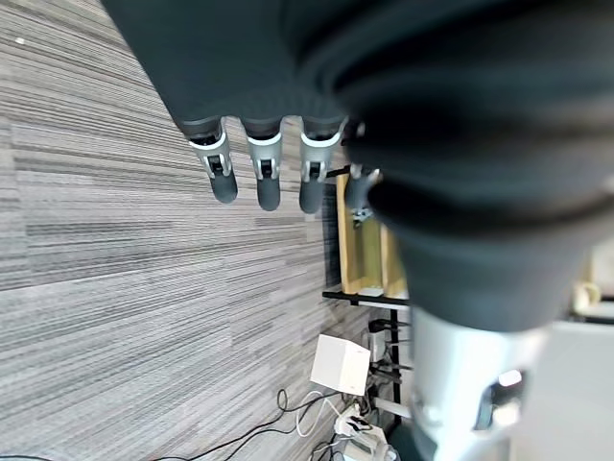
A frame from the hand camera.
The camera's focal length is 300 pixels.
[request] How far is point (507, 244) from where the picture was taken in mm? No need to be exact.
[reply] Approx. 57 millimetres
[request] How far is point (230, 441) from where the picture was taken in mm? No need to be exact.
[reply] Approx. 891 millimetres
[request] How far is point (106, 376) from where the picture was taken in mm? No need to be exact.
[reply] Approx. 610 millimetres
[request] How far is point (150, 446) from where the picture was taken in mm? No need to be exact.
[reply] Approx. 690 millimetres
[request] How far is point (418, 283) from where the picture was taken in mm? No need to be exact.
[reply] Approx. 75 millimetres
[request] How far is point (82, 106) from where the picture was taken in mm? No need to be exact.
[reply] Approx. 555 millimetres
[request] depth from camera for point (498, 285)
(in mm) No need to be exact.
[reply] Approx. 64 millimetres
